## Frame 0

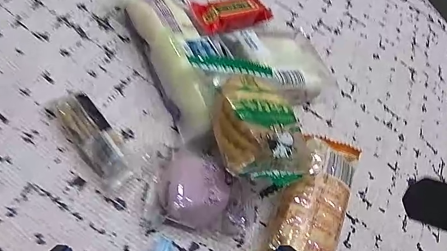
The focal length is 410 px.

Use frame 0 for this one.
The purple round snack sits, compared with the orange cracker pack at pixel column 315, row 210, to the left in the photo.
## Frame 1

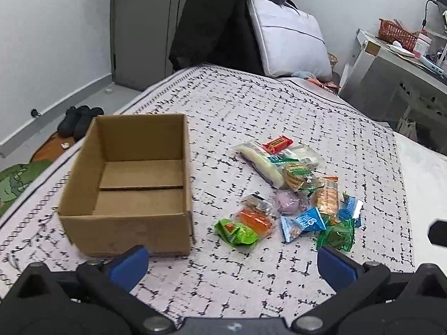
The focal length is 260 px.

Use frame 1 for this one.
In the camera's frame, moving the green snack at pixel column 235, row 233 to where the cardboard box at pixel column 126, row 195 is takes 170 millimetres left, 48 millimetres up and 41 millimetres forward.
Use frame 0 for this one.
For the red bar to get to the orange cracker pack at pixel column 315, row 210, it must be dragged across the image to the right.
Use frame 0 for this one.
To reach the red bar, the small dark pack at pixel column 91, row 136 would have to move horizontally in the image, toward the right.
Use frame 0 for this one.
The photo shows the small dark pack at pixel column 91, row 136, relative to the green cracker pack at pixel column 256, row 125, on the left.
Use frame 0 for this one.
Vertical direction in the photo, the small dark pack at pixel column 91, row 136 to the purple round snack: down.
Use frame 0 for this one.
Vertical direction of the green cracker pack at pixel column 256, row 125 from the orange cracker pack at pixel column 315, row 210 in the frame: up
